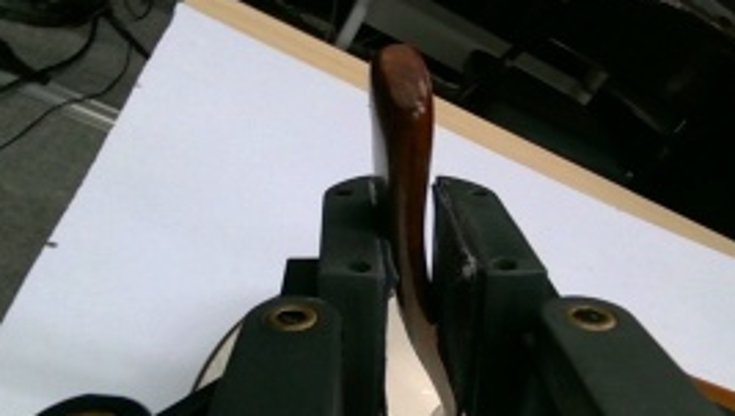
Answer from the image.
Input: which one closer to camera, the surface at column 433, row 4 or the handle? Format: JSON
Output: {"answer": "handle"}
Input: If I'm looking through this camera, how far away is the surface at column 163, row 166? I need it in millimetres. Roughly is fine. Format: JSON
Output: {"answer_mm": 277}
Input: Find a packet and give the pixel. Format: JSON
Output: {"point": null}
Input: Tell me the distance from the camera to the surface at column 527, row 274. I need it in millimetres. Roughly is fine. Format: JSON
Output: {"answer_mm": 80}
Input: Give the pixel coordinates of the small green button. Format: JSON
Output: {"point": null}
